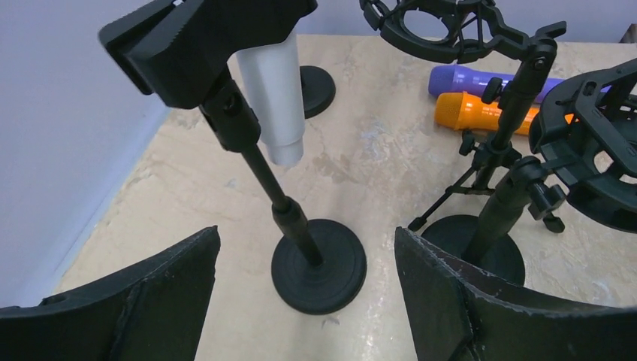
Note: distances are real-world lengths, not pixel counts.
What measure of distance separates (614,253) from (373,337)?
10.37 inches

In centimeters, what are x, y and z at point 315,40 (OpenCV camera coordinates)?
(-1.6, -26.6, 60.0)

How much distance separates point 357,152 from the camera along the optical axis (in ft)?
1.481

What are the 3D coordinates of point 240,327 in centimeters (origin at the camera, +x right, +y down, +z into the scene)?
(-9.3, 16.0, 35.6)

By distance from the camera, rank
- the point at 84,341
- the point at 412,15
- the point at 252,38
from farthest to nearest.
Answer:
the point at 412,15 → the point at 252,38 → the point at 84,341

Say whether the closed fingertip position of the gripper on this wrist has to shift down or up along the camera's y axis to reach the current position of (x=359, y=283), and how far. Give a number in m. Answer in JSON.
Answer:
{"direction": "down", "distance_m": 0.084}

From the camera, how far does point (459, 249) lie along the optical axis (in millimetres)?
349

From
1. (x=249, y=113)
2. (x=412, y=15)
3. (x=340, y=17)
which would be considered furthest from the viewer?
(x=340, y=17)

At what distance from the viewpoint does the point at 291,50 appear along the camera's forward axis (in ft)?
0.540

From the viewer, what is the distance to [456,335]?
0.270ft

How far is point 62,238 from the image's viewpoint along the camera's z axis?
44.8 centimetres

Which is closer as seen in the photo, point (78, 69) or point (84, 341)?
point (84, 341)

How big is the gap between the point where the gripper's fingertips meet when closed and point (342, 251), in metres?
0.225

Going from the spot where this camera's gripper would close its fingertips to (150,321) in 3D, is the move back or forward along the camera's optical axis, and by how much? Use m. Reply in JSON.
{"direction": "back", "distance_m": 0.060}

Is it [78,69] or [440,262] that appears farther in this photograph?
[78,69]

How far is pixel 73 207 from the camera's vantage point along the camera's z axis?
46.0 cm

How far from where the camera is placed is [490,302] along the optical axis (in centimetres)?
6.9

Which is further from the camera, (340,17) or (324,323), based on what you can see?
(340,17)

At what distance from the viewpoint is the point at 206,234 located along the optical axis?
133mm

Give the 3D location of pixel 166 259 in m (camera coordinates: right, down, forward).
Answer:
(-0.050, 0.024, 0.103)

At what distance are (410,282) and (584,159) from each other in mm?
152

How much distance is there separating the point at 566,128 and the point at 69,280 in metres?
0.563

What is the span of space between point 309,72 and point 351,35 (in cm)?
12.7

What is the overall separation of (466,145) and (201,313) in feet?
0.957

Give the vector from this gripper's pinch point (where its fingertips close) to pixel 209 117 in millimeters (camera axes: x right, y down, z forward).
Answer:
(-48, -56, 9)

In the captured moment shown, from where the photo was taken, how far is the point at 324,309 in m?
0.341

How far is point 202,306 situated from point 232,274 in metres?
0.279
